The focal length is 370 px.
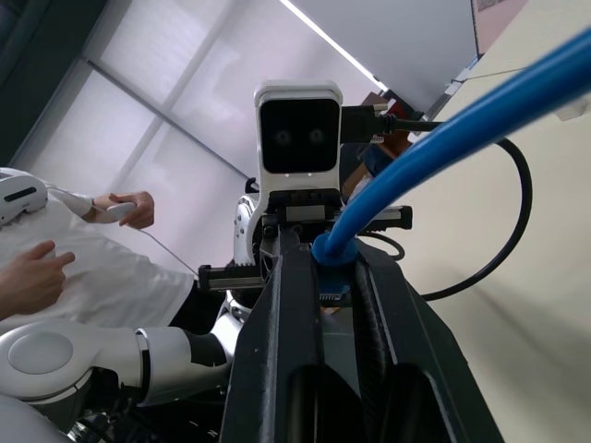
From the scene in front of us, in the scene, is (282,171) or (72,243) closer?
(282,171)

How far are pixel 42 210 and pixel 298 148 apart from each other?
90.3 cm

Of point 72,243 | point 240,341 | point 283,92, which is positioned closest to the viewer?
point 240,341

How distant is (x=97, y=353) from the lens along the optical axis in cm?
29.2

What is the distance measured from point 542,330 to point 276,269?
0.260m

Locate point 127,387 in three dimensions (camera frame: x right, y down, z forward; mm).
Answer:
(-134, 137, 297)

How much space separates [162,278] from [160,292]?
1.42 inches

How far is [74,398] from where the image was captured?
275 millimetres

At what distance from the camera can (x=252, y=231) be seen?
0.668 feet

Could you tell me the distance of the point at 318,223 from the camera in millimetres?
179

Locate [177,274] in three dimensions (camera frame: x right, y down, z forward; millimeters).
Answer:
(-297, 140, 955)

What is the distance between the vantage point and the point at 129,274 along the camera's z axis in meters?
0.903

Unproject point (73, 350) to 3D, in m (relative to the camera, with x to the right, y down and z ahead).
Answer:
(-0.171, 0.102, 0.284)

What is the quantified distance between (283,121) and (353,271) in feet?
0.360

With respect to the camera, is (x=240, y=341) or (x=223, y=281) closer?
(x=240, y=341)

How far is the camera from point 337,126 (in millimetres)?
181

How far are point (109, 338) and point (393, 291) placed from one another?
1.009 ft

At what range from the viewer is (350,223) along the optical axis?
0.072 metres

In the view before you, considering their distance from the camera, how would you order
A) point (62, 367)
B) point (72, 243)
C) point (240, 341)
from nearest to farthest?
point (240, 341)
point (62, 367)
point (72, 243)

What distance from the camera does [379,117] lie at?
0.667 feet

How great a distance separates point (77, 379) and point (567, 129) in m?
0.487

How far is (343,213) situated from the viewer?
7.4 cm

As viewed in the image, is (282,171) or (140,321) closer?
(282,171)
